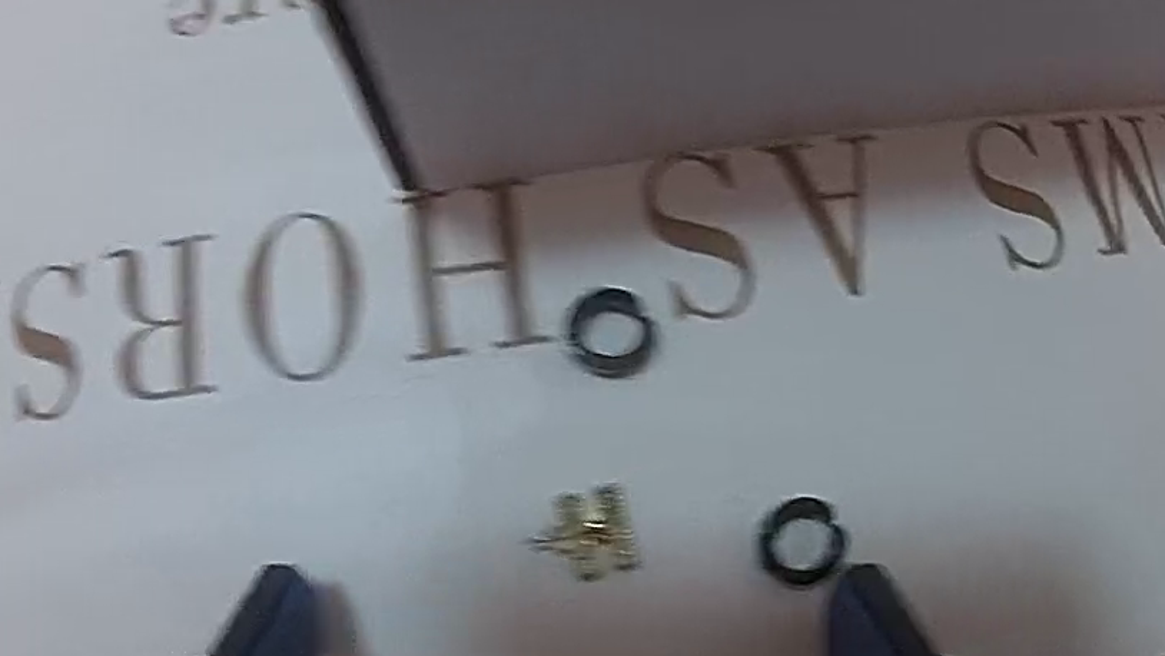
narrower than 30 millimetres, the gold earring seen at (594, 517)?
yes

What is the depth value of the gold earring seen at (594, 517)?
129 millimetres

